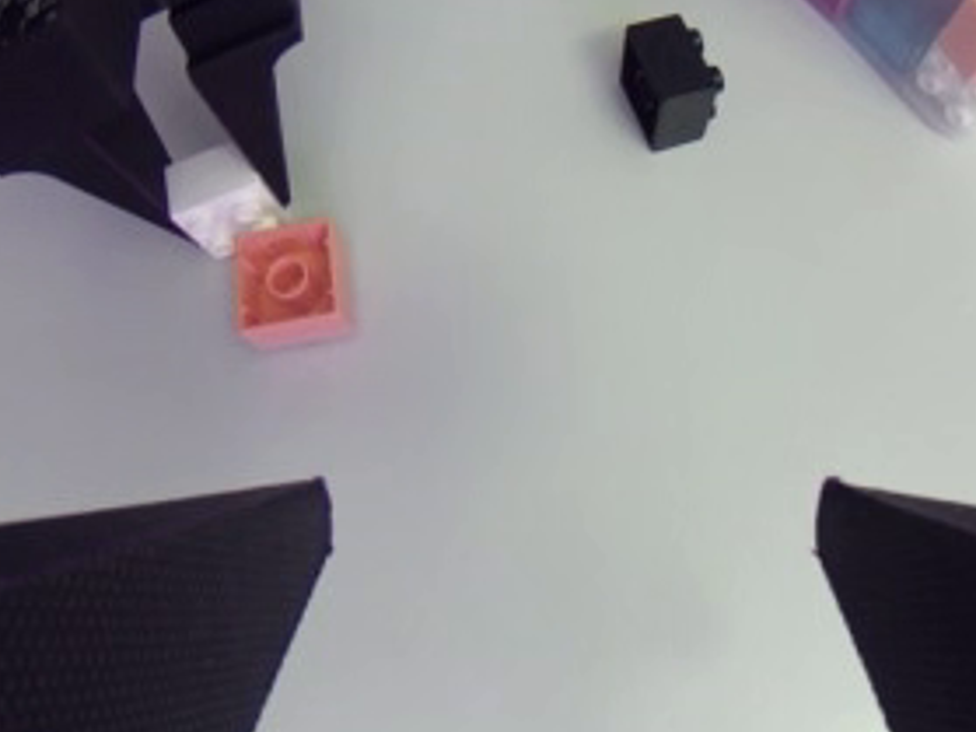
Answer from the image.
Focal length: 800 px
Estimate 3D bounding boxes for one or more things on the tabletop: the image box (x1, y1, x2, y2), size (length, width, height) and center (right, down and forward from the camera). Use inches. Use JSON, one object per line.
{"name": "pink toy brick", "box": [234, 221, 353, 350], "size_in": [1.4, 1.4, 0.9], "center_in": [-2.3, -0.9, 9.5]}
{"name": "black toy brick", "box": [623, 14, 724, 151], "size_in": [1.3, 1.0, 1.2], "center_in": [2.2, -3.5, 9.5]}

